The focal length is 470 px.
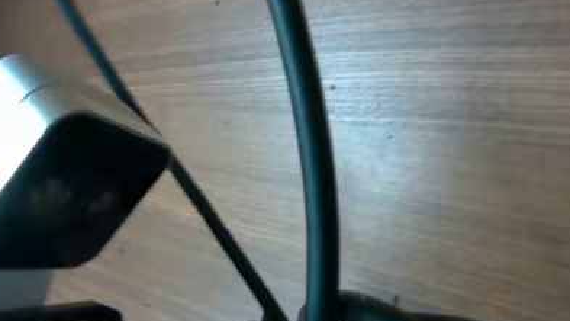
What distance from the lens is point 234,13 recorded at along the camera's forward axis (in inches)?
15.40

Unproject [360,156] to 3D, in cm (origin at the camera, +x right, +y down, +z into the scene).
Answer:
(5.0, -0.3, 31.0)

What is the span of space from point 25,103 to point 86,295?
463 millimetres

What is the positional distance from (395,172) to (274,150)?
0.328ft

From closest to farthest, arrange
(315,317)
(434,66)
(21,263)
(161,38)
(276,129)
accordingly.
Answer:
(315,317) → (21,263) → (434,66) → (276,129) → (161,38)

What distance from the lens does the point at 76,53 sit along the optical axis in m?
0.55

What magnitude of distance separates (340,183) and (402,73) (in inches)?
3.25

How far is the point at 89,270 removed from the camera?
0.51m

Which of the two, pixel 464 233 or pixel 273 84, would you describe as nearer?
pixel 464 233

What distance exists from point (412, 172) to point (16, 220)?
0.23 meters

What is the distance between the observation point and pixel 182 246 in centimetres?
41.6

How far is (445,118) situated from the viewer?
0.28 meters

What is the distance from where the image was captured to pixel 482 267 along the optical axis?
25.8 centimetres

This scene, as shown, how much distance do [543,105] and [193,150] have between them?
0.27 meters

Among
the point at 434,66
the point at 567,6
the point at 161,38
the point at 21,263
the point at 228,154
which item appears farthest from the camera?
the point at 161,38

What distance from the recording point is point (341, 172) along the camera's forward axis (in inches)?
12.54

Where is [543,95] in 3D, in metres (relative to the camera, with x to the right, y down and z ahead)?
(0.137, -0.034, 0.245)

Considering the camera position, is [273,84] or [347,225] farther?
[273,84]

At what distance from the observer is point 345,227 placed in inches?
12.39

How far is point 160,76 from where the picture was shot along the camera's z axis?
1.469ft

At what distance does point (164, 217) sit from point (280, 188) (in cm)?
13.8

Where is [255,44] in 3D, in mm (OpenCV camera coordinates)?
(-22, -91, 374)

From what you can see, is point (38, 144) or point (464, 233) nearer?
point (38, 144)
